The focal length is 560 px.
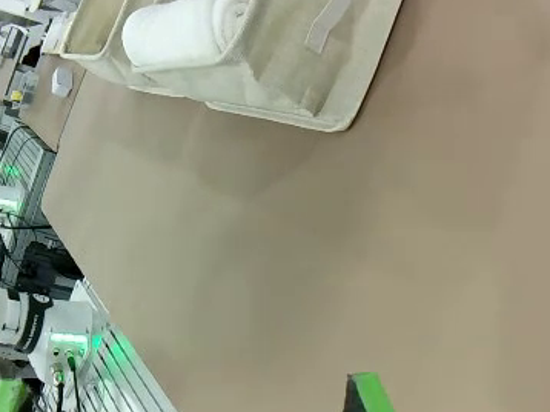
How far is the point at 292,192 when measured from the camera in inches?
20.38

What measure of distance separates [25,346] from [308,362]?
82.9 centimetres

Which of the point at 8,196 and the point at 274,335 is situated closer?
the point at 274,335

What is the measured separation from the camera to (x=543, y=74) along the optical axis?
34.7 centimetres

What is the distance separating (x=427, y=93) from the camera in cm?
42.6

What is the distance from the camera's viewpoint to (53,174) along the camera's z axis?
46.14 inches

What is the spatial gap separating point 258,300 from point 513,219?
0.25 metres

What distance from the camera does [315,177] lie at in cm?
50.0

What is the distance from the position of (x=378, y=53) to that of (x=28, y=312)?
0.88 meters

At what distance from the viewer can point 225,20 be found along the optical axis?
17.94 inches

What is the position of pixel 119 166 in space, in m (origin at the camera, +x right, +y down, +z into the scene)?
(-0.248, -0.065, 0.871)

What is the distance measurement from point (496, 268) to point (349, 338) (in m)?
0.13

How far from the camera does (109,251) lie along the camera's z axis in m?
0.81

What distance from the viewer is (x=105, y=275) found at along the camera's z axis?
793 millimetres

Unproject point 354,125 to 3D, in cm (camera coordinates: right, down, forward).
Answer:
(6.9, -7.0, 47.9)

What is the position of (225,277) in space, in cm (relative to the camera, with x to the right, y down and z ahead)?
(-5.0, 7.2, 56.0)

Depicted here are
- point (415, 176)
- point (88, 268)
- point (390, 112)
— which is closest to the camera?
point (415, 176)

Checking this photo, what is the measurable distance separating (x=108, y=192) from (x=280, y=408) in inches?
21.64

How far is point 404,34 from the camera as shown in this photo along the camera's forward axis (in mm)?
462

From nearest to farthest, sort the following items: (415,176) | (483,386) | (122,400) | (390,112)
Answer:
(483,386) < (415,176) < (390,112) < (122,400)

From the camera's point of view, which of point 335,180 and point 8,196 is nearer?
point 335,180

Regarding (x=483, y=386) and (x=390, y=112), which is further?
(x=390, y=112)

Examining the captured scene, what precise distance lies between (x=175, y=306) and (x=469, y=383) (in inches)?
14.71
